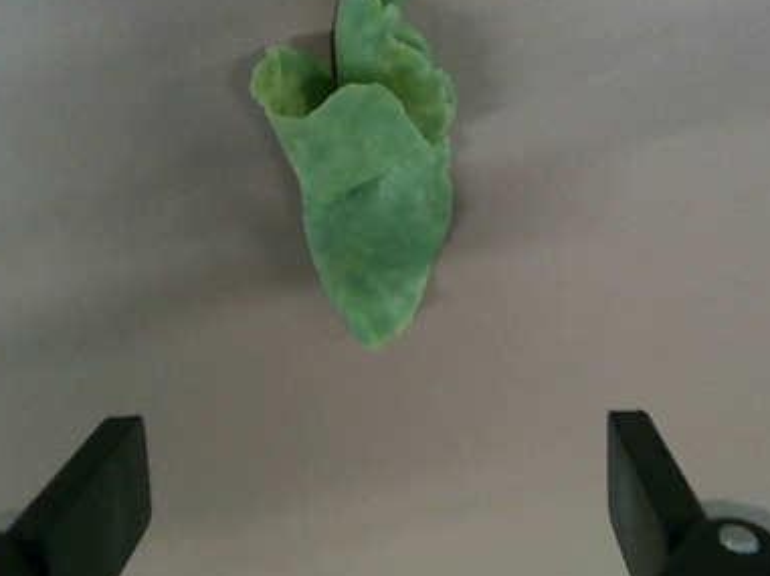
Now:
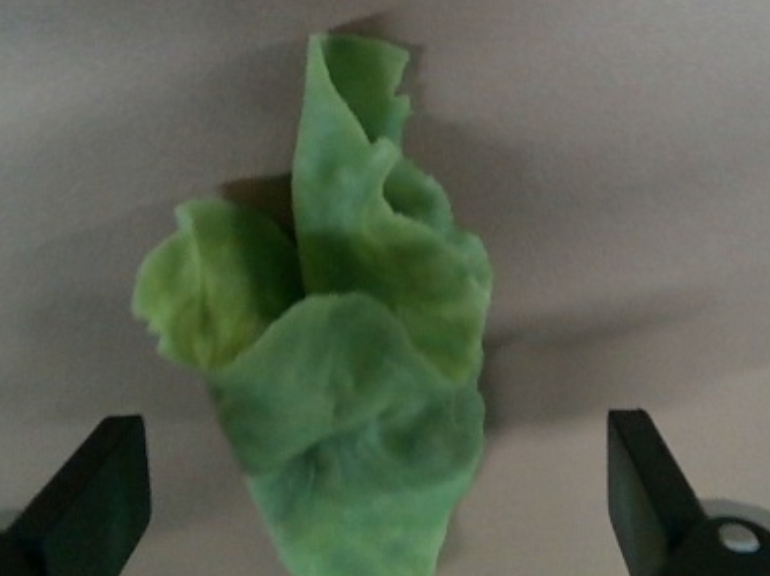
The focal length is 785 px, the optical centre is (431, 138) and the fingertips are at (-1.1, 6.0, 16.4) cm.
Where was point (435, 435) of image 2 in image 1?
[421, 197]
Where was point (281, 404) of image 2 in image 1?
[331, 150]
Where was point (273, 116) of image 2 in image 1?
out of view
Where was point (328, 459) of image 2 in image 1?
[355, 206]
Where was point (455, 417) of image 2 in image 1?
[434, 186]
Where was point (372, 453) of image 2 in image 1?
[383, 204]
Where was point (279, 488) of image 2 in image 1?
[324, 225]
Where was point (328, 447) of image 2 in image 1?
[355, 195]
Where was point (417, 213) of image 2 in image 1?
[410, 46]
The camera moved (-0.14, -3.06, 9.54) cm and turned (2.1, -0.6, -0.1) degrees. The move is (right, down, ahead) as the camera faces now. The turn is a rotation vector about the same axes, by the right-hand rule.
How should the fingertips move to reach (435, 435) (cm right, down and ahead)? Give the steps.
Match in image 1: (421, 197)
Lens distortion: small
Without the rotation = (421, 197) rotated by (-2.1, 0.6, 0.1) degrees = (429, 226)
Parallax in y = 226 - 435 = -209 px
Pixels from centre = 226 - 138 = 88 px
Depth = (focal length · move down - pixels from centre · move ahead) / parallax = (785 · (-3.06) - 88 · 9.54) / (-209) = (-2402.1 - 839.52) / (-209) = -3241.62 / (-209) = 15.5 cm
Right of the camera = (x - centre x) · depth / focal length = (435 - 431) · 15.5 / 785 = 0.1 cm
Down from the camera = (y - centre y) · depth / focal length = (435 - 138) · 15.5 / 785 = 5.9 cm
From the fingertips = (right, down, depth) - fingertips = (0.1, 5.9, 15.5) - (-1.1, 6.0, 16.4) = (1.2, -0.1, -0.9) cm
Between the fingers? yes
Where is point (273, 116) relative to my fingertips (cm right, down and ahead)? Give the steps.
Match in image 1: out of view, so can't triangulate
Estimated depth ≈ 14.8 cm
Right of the camera = (x - centre x) · depth / focal length = (273 - 431) · 14.8 / 785 = -3.0 cm
Down from the camera = (y - centre y) · depth / focal length = (116 - 138) · 14.8 / 785 = -0.4 cm
From the fingertips = (right, down, depth) - fingertips = (-3.0, -0.4, 14.8) - (-1.1, 6.0, 16.4) = (-1.9, -6.4, -1.6) cm
Between the fingers? no
